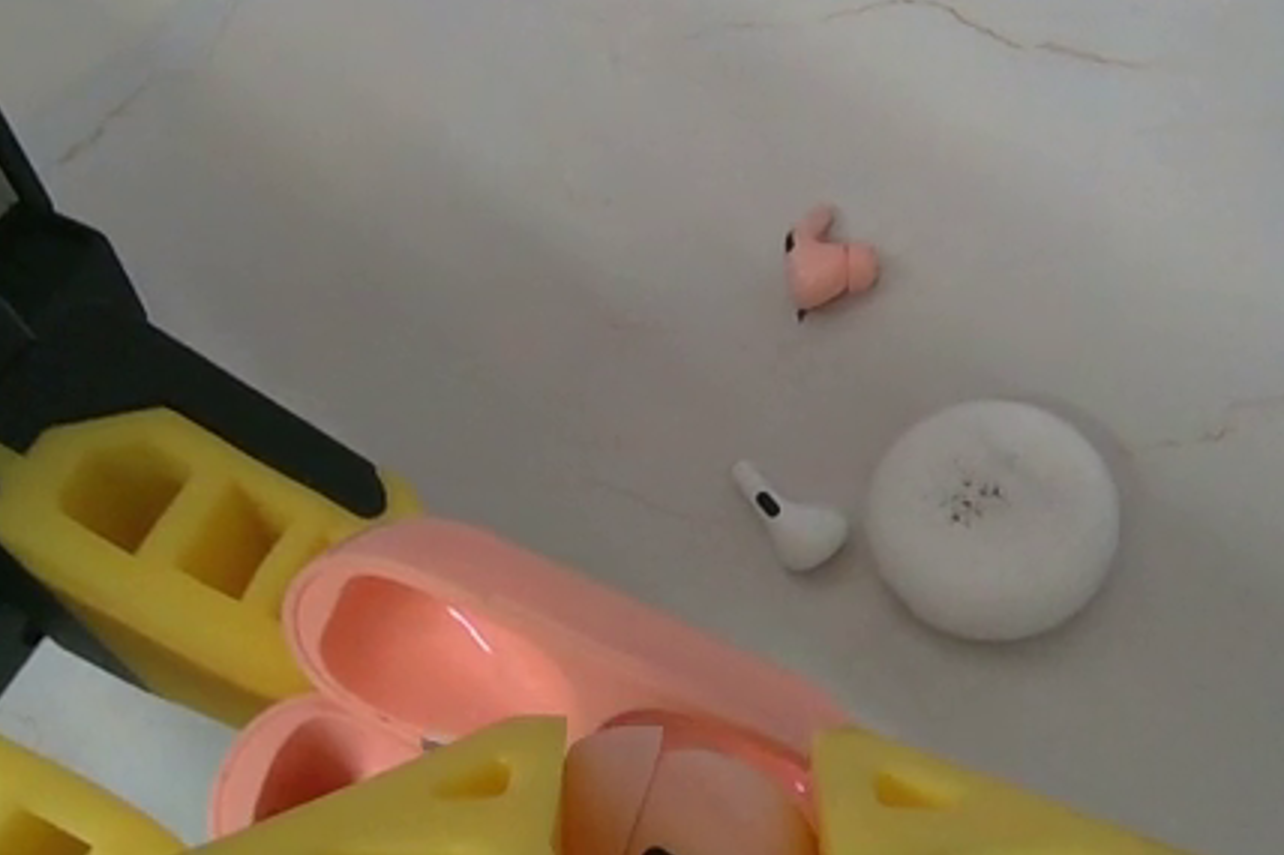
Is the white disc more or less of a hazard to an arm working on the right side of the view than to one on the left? More.
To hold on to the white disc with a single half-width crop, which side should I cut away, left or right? Left.
